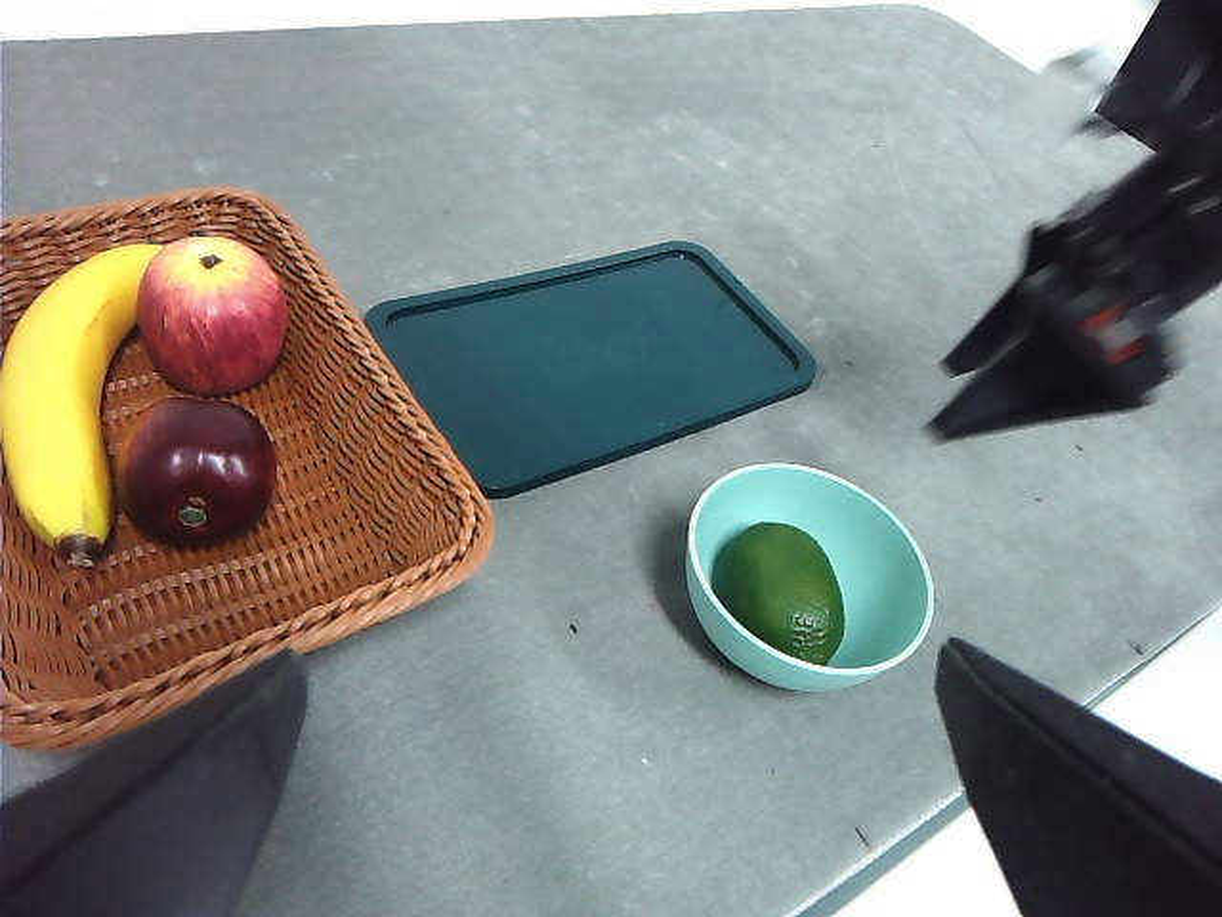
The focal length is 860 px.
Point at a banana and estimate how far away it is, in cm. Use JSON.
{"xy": [52, 394], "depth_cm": 38.9}
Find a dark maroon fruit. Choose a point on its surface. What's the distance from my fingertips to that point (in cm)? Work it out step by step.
Where the fingertips would meet: at (631, 667), depth ≈ 12.3 cm
Dark maroon fruit: at (193, 467), depth ≈ 36.6 cm
Forward = object depth - fingertip depth = 36.6 - 12.3 = 24.3 cm
Right of the fingertips ≈ -18.2 cm
Down from the fingertips ≈ -2.6 cm
Distance = √(forward² + right² + down²) = √(24.3² + (-18.2)² + (-2.6)²) = 30.5 cm
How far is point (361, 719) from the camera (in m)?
0.372
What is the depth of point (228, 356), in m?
0.430
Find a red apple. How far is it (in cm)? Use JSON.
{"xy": [212, 318], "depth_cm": 41.7}
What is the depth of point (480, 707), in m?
0.386
